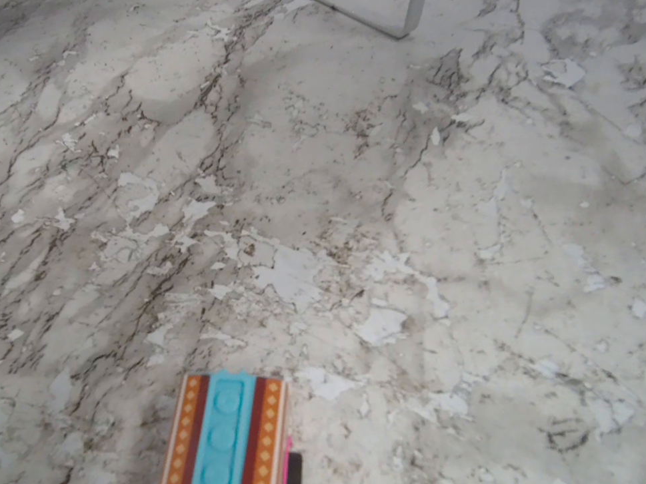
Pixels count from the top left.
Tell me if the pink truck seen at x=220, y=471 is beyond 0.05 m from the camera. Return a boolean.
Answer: True
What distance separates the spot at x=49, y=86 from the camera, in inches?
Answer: 8.7 in.
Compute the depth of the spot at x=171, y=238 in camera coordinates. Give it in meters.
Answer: 0.165 m.
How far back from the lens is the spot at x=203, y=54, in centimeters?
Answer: 25.4 cm.
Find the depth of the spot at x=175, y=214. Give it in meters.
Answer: 0.173 m.
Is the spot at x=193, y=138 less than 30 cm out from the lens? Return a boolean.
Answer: True
